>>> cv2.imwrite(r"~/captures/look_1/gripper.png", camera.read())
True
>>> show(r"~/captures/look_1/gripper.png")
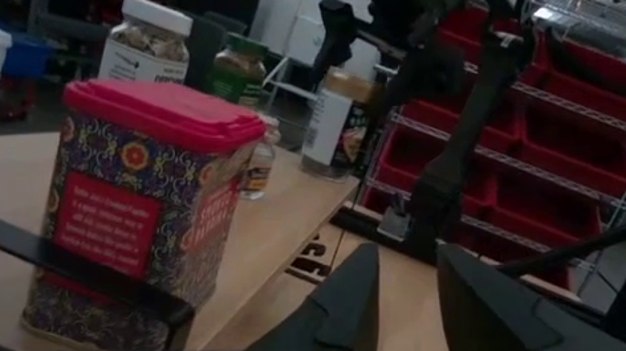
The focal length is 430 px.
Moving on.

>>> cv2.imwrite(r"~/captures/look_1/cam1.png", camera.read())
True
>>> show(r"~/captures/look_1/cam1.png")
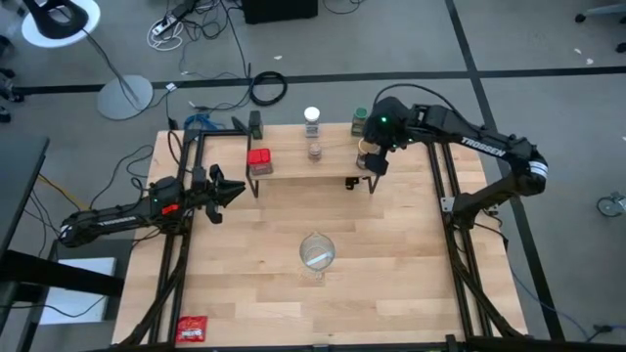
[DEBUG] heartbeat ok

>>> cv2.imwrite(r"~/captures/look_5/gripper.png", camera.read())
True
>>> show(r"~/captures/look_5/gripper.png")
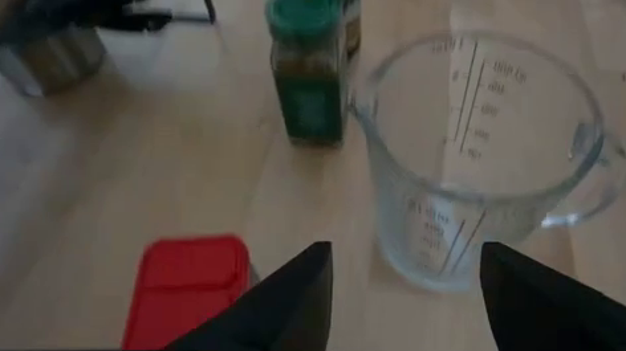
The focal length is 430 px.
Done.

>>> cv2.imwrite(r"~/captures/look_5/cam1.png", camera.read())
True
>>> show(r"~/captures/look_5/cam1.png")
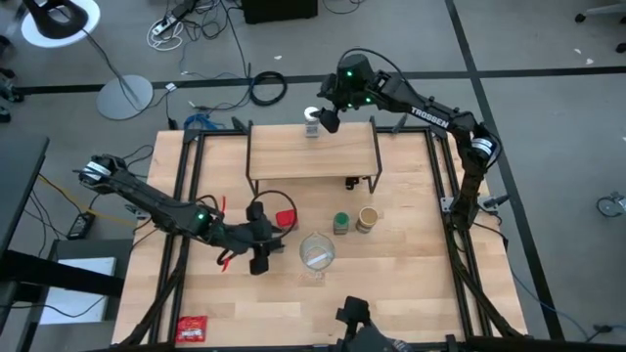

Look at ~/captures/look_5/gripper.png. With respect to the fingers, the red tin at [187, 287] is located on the left.
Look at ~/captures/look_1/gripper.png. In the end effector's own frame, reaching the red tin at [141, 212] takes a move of 3 inches left, 0 inches up and 1 inch forward.
